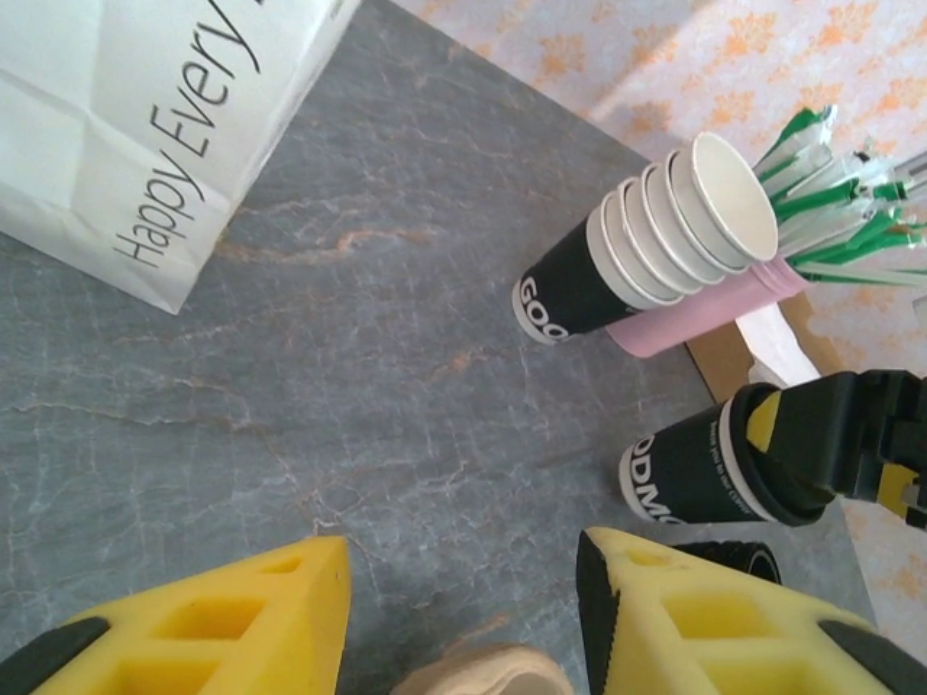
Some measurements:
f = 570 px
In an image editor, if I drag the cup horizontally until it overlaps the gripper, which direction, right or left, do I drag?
left

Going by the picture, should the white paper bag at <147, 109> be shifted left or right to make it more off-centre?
left

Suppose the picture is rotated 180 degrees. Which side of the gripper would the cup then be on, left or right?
left

